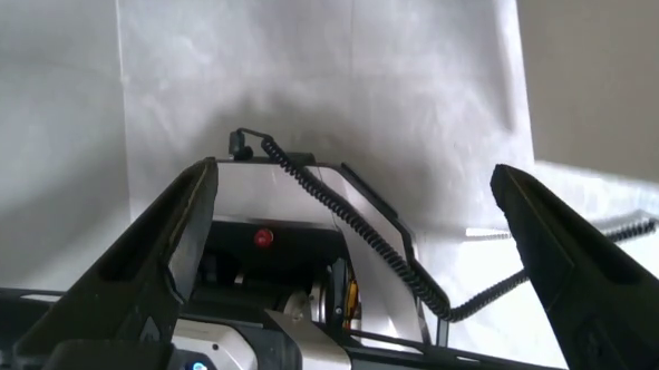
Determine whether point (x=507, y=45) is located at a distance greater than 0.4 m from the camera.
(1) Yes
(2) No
(1)
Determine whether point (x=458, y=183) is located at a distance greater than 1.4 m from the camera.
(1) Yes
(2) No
(2)
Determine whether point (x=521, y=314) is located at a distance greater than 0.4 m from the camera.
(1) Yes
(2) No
(1)
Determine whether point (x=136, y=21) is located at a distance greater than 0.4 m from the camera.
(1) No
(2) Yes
(2)
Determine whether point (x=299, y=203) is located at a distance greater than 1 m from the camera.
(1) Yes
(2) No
(2)
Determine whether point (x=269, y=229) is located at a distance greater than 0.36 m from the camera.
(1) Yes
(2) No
(1)
